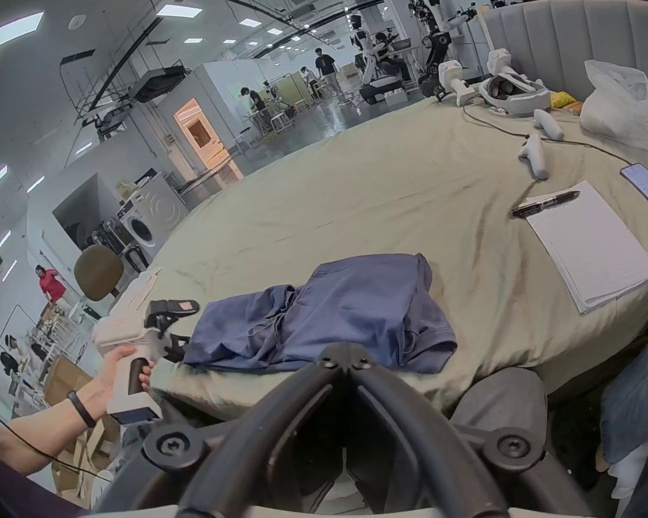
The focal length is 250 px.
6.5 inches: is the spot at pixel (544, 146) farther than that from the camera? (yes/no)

Yes.

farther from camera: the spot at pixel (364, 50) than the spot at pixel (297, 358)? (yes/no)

Yes.

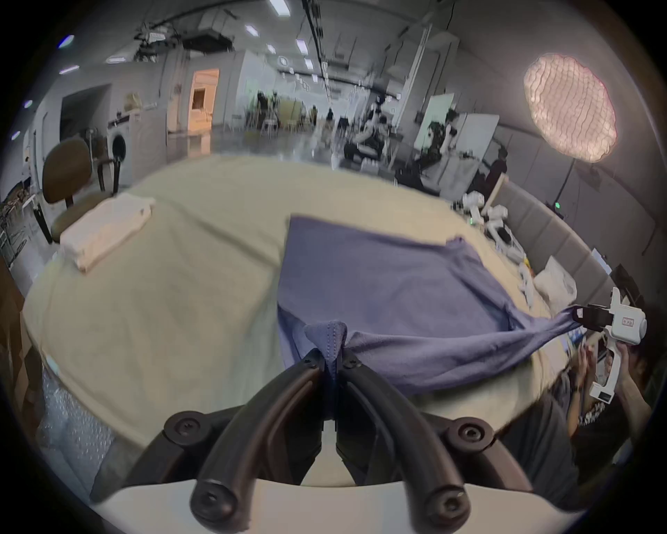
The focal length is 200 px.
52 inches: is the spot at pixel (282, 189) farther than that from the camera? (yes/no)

No.

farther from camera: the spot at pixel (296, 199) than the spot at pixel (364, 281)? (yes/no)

Yes.

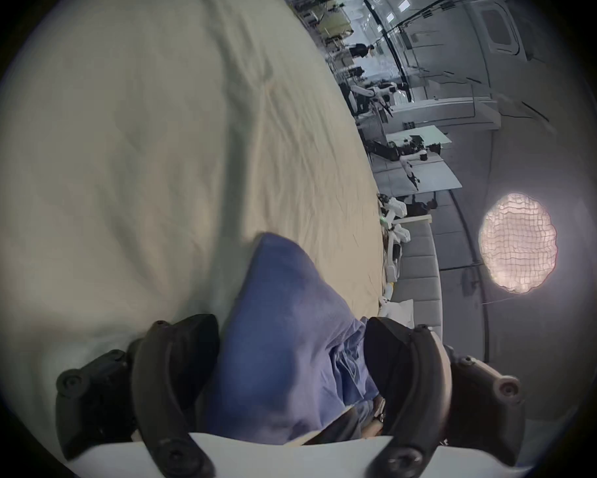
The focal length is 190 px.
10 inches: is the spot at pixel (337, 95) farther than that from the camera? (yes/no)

Yes.

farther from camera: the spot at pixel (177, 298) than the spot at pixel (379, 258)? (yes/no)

No.

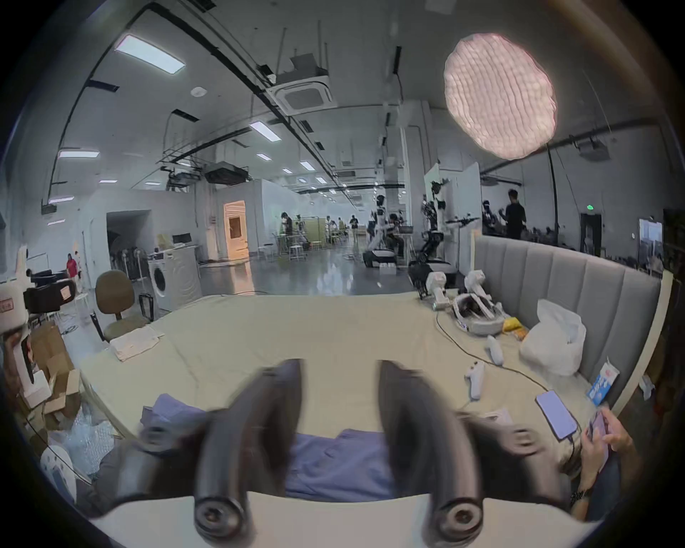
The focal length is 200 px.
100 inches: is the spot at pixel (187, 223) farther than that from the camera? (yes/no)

Yes.

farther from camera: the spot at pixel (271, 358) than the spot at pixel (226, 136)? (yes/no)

No.

